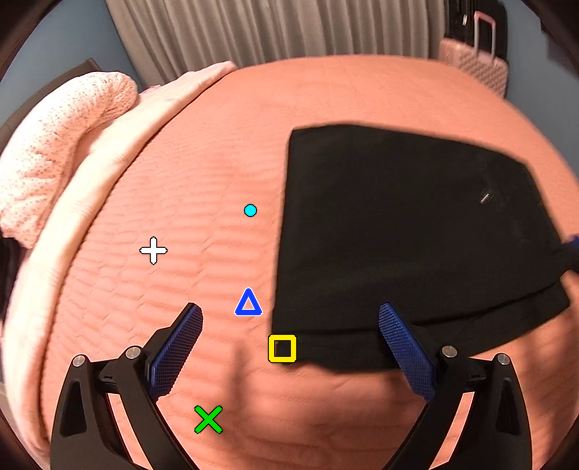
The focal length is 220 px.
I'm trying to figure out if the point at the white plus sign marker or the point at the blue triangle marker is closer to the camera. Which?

The point at the blue triangle marker.

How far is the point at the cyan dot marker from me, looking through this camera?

9.4 inches.

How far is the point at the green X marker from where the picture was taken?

5.0 inches.

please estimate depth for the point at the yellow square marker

5.4 inches.

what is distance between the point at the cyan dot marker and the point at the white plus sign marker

5.2 inches.

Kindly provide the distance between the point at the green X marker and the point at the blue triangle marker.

4.4 inches.

